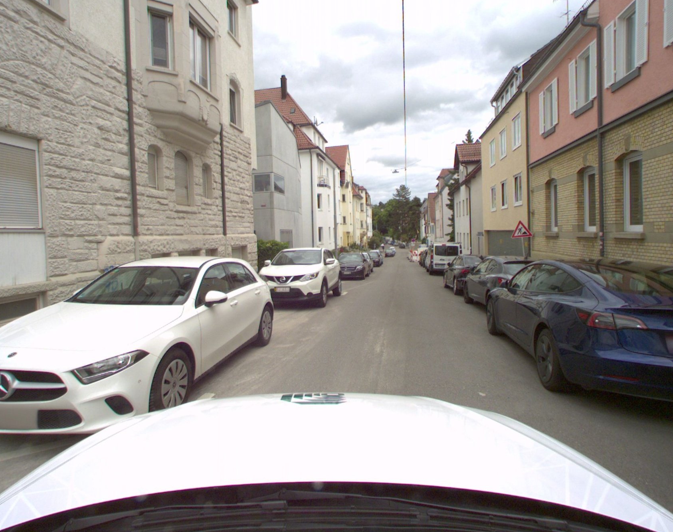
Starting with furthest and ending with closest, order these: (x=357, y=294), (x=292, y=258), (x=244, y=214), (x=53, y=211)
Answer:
1. (x=244, y=214)
2. (x=357, y=294)
3. (x=292, y=258)
4. (x=53, y=211)

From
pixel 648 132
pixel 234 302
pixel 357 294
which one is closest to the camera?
pixel 234 302

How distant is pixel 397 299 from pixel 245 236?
21.0 feet

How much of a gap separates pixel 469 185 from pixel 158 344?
31.7 metres

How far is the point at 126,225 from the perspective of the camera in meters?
8.22

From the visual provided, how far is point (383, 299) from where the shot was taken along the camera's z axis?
11578 millimetres

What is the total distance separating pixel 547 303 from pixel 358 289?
10.1m

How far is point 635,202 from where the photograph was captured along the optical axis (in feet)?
35.3

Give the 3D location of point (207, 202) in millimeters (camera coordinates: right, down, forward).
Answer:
(-4105, -1970, 11845)

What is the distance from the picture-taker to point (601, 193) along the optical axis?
11.3m

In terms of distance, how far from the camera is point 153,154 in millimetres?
9518

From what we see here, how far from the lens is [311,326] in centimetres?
771

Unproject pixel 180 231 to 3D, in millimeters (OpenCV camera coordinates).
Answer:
(-4354, -943, 10327)

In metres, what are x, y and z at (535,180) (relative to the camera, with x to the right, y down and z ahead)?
(8.26, -3.59, 16.92)

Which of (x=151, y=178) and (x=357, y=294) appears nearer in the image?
(x=151, y=178)

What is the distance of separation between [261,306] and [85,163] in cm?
467

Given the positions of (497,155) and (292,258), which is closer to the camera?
(292,258)

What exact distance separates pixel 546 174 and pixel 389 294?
8.32 m

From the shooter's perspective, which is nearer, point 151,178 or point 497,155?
point 151,178

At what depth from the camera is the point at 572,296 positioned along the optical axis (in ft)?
14.6

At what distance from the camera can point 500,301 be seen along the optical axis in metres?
6.87

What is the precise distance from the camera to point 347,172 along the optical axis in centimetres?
5904

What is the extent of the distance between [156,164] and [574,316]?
946cm
